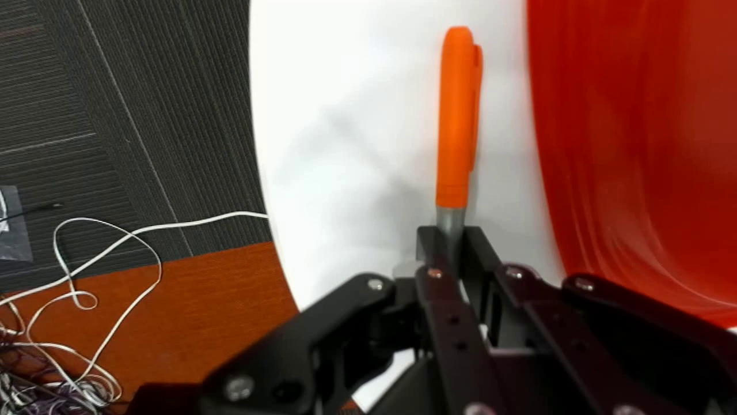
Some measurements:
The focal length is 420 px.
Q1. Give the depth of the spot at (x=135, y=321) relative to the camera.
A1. 113.3cm

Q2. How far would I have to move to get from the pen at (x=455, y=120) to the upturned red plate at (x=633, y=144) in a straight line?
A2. 7.8cm

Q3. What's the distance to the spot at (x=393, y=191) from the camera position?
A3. 18.7cm

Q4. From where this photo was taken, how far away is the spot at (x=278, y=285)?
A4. 109.1cm

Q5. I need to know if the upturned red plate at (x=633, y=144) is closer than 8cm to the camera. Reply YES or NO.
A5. NO

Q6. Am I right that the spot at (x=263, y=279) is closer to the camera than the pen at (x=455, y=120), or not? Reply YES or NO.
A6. NO

